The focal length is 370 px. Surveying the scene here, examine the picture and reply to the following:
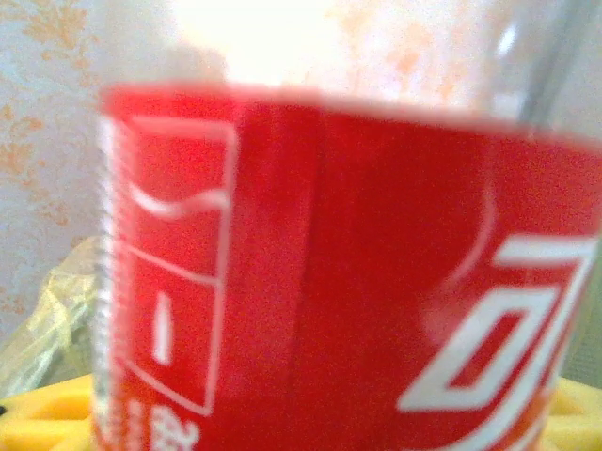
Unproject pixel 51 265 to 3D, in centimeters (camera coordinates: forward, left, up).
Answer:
(30.3, 20.2, -3.2)

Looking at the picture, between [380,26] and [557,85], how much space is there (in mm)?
358

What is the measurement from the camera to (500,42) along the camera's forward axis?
44.6 centimetres

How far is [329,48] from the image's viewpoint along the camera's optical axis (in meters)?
0.321

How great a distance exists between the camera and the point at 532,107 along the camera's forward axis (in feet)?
1.861

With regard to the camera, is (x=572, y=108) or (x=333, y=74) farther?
(x=572, y=108)

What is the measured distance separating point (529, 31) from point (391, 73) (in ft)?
0.751

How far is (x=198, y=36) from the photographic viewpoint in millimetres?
257

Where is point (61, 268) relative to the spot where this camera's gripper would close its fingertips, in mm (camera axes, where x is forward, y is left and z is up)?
(52, 94, 18)

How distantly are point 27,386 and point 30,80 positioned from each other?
7.35 inches

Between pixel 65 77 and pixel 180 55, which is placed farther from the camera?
pixel 180 55

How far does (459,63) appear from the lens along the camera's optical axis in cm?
42.8

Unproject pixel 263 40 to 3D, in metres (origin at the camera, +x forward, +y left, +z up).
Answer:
(0.285, 0.025, 0.144)

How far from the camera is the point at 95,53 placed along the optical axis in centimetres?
23.0

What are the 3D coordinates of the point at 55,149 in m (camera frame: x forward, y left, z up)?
(0.252, 0.166, 0.053)

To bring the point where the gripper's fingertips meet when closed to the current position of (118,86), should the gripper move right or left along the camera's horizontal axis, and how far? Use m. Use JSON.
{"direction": "left", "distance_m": 0.122}

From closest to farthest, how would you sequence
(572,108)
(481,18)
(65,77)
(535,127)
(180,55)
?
(65,77), (180,55), (481,18), (572,108), (535,127)

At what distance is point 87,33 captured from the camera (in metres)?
0.222

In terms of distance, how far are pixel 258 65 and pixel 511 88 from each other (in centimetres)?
41.1

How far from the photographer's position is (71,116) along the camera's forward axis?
245mm

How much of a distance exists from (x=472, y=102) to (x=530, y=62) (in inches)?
4.34

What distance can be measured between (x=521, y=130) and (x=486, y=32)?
0.800 feet

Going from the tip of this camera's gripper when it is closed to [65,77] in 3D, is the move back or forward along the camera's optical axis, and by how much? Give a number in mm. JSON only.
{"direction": "forward", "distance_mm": 136}

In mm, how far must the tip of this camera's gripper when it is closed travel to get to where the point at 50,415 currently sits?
53

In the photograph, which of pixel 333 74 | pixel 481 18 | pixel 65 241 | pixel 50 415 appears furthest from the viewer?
pixel 481 18

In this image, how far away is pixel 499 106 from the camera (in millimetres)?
537

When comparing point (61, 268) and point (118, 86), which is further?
point (118, 86)
